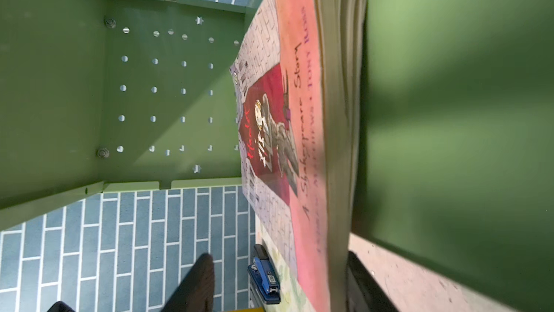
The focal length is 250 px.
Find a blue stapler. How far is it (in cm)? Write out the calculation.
Pixel: (262, 273)
Endpoints: (254, 251), (274, 304)
Apparent span = √((274 − 254)² + (304 − 251)²) = 57 px
Physical span ≈ 12.8 cm
Depth = focal length × physical span / apparent span = 250 × 12.8 / 57 = 56.1 cm
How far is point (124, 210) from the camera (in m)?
0.70
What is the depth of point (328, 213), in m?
0.08
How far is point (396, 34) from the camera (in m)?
0.08
